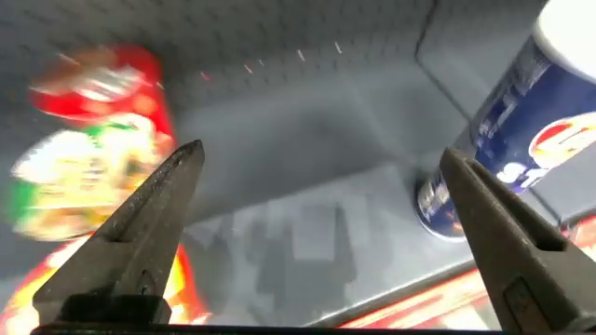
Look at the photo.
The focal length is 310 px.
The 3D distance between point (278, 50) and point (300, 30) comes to 0.04 metres.
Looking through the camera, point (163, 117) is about 0.30 metres away.
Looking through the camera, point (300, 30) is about 0.37 metres away.
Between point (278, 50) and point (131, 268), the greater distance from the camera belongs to point (278, 50).
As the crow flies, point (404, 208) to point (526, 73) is 0.18 metres.
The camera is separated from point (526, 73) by 0.17 metres.
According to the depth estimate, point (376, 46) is 0.43 metres from the camera.
